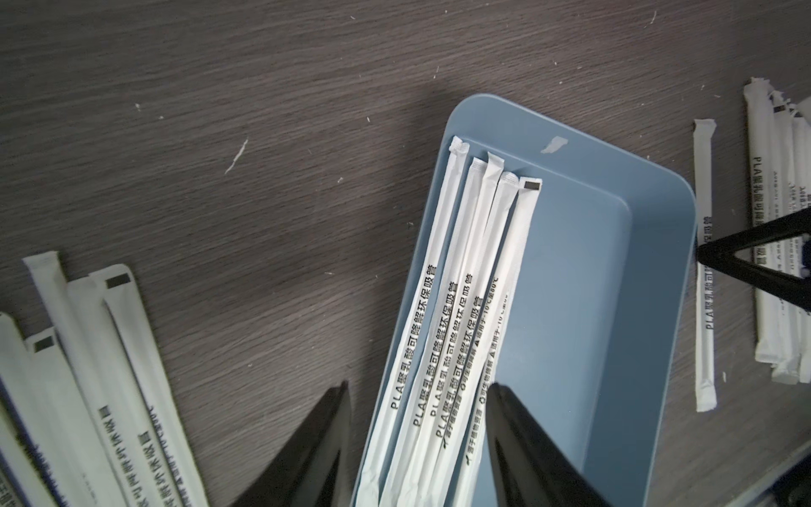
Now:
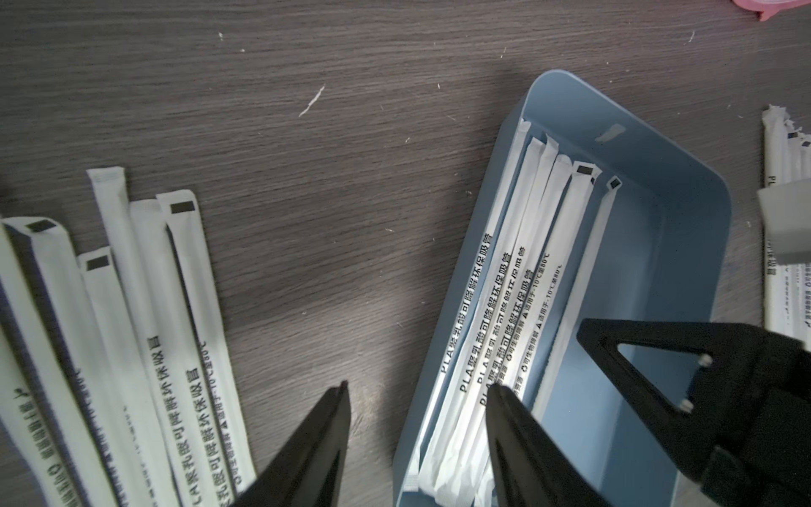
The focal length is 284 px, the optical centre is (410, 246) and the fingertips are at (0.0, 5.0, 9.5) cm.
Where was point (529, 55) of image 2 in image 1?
[465, 70]
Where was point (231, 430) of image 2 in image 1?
[186, 485]
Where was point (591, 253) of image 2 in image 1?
[546, 270]
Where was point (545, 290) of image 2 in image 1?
[495, 316]
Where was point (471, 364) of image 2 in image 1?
[423, 398]
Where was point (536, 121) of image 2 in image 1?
[476, 140]
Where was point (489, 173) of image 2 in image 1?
[429, 201]
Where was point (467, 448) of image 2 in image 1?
[426, 479]
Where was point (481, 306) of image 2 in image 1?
[430, 339]
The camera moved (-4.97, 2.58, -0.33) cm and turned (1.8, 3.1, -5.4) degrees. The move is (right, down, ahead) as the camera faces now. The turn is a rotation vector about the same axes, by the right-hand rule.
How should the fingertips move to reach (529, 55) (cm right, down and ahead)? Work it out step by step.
In image 1: (465, 70)
Lens distortion: small
With the camera's turn undone = (465, 70) rotated by (-1.8, -3.1, 5.4) degrees = (464, 89)
Parallax in x = 464 − 529 = -65 px
Pixels from centre = 464 − 410 = 54 px
Depth = (focal length × move right − pixels from centre × move ahead) / parallax = (284 × (-4.97) − 54 × (-0.33)) / (-65) = (-1411.48 − (-17.82)) / (-65) = -1393.66 / (-65) = 21.4 cm
Right of the camera ≈ 9.0 cm
Down from the camera ≈ -13.5 cm
From the fingertips = (right, down, depth) − fingertips = (9.0, -13.5, 21.4) − (0.0, 5.0, 9.5) = (9.0, -18.5, 11.9) cm
Would closing now pinch that exact spot? no
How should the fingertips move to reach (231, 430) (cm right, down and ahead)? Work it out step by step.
In image 1: (186, 485)
Lens distortion: small
With the camera's turn undone = (186, 485) rotated by (-1.8, -3.1, 5.4) degrees = (129, 488)
Parallax in x = 129 − 231 = -102 px
Pixels from centre = 129 − 410 = -281 px
Depth = (focal length × move right − pixels from centre × move ahead) / parallax = (284 × (-4.97) − (-281) × (-0.33)) / (-102) = (-1411.48 − 92.73) / (-102) = -1504.21 / (-102) = 14.7 cm
Right of the camera ≈ -9.3 cm
Down from the camera ≈ 9.0 cm
From the fingertips = (right, down, depth) − fingertips = (-9.3, 9.0, 14.7) − (0.0, 5.0, 9.5) = (-9.3, 4.0, 5.2) cm
Would closing now pinch that exact spot? no
